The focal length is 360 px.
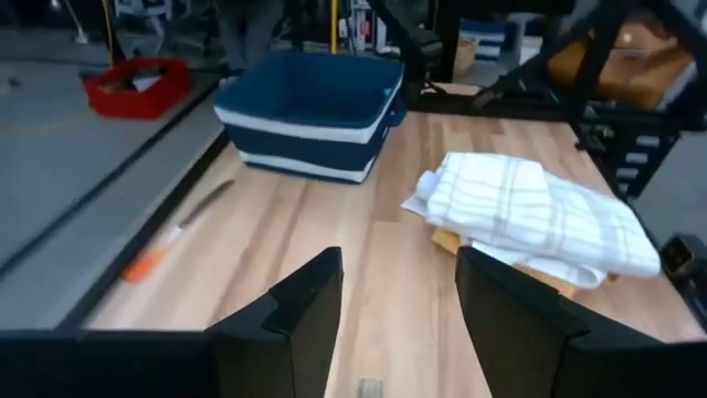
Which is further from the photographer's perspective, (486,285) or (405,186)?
(405,186)

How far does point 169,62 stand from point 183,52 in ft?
1.01

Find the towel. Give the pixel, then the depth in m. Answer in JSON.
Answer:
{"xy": [530, 210], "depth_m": 0.441}

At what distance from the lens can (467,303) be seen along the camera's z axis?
9.5cm

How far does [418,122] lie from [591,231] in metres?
0.42

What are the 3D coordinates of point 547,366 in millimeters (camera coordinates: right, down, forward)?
(32, 28, 60)

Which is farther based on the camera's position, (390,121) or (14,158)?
(14,158)

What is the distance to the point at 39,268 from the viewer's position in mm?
1376

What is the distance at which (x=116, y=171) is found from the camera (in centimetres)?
182.6

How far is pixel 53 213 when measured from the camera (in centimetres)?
160.0

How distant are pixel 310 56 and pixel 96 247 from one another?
1303 millimetres

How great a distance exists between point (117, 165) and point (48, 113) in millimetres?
923

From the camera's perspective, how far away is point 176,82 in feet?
7.82

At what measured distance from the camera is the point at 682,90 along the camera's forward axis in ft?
2.41

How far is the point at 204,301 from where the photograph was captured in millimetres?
440

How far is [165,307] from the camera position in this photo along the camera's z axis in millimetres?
434

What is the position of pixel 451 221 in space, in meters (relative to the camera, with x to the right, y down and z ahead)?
(0.119, 0.024, 0.450)

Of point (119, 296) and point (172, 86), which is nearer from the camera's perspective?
point (119, 296)
